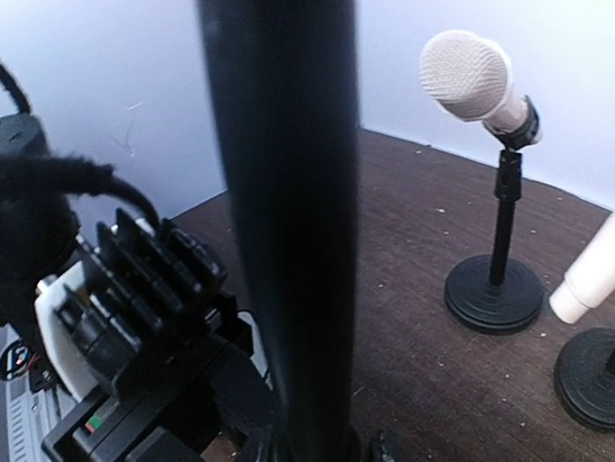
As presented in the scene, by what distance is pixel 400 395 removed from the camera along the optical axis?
31.1cm

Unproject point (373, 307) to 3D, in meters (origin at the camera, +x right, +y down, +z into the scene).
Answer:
(0.072, 0.083, 0.407)

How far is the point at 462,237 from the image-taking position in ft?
1.55

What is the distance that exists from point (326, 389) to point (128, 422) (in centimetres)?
9.6

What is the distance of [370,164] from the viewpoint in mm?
695

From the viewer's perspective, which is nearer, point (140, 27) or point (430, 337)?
point (430, 337)

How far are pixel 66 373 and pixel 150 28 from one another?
65.5cm

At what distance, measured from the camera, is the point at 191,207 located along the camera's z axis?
75.6 cm

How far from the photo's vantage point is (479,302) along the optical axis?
357 mm

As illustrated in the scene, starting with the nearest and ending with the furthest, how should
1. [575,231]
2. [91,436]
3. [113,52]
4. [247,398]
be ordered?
[91,436]
[247,398]
[575,231]
[113,52]

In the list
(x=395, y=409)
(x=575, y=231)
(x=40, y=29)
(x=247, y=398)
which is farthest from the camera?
(x=40, y=29)

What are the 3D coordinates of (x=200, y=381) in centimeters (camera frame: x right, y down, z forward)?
(-4.1, 5.6, 13.2)

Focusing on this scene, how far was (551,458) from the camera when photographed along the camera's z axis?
0.22m

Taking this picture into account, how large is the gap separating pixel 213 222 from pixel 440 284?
0.39 m

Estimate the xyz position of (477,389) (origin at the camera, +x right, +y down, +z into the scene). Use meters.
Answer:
(0.151, 0.140, 0.295)

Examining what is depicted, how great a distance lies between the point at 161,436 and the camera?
0.348ft

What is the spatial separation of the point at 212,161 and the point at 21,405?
22.06 inches

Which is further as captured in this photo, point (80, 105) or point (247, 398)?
point (80, 105)

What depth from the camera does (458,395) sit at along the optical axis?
0.30m

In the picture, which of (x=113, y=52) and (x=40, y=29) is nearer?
(x=40, y=29)

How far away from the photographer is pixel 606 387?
236 millimetres

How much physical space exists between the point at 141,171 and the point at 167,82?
173mm

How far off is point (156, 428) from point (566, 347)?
34.3cm
